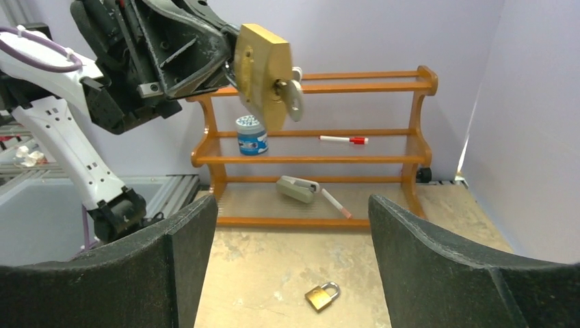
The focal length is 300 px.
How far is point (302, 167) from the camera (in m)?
0.80
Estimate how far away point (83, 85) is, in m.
0.34
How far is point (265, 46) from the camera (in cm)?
13.8
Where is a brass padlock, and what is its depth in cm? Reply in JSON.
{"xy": [319, 298], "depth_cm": 50.4}
